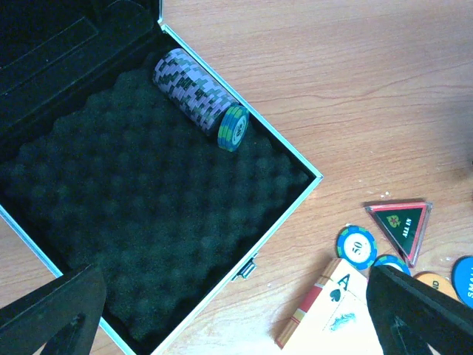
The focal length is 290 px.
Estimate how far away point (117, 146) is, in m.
0.250
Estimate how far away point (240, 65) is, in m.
0.304
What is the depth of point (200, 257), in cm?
23.7
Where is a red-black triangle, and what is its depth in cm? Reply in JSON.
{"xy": [401, 221], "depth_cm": 28.1}
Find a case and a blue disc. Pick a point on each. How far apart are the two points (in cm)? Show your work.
Case: pixel (114, 184), depth ~ 24.2 cm
Blue disc: pixel (357, 247), depth ~ 27.0 cm
Gap across the image ~ 22.5 cm
Depth gap = 27.0 - 24.2 = 2.8 cm
Straight-line distance = sqrt(gap across the image**2 + depth gap**2) = sqrt(22.5**2 + 2.8**2) = 22.7 cm
